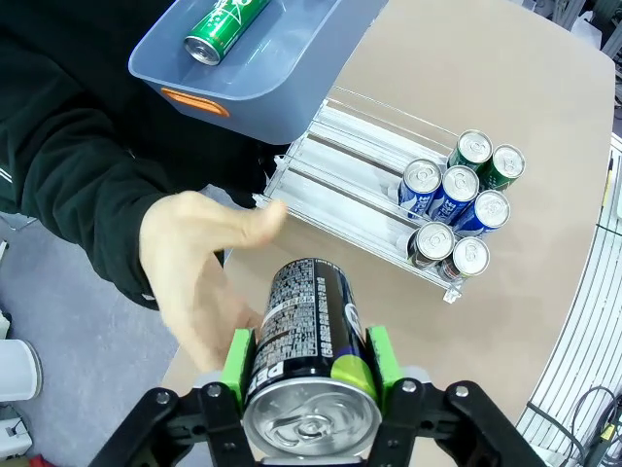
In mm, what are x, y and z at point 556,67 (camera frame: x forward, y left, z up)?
(588, -553, 382)

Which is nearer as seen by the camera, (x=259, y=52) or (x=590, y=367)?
(x=259, y=52)

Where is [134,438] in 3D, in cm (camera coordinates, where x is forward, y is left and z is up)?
(7.9, 5.1, -5.8)

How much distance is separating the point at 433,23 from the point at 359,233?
51.6cm

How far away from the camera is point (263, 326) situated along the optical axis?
0.147m

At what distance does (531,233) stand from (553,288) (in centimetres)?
10.9

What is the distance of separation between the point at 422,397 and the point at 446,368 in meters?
0.490

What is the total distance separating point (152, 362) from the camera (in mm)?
1510

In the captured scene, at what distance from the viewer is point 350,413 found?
10.8 cm

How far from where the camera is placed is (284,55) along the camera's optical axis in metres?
0.373

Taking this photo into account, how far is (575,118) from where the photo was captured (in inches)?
22.08

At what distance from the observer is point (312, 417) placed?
0.109 meters

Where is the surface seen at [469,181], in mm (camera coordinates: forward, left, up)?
(435, -212, 73)

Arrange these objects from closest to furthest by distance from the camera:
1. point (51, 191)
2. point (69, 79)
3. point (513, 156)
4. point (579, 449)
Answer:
point (51, 191) < point (69, 79) < point (513, 156) < point (579, 449)

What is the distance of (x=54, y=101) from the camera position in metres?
0.318

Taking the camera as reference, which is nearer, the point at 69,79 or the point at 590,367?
the point at 69,79

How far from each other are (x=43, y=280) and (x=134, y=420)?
2315mm

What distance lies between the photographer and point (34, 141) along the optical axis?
0.298 metres

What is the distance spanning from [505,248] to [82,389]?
2.071 meters

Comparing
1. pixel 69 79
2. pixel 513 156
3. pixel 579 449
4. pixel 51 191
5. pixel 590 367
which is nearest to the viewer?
pixel 51 191

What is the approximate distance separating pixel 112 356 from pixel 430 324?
1666 mm

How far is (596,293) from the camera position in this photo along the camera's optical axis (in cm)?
60.4

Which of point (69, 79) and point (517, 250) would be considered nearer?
point (69, 79)
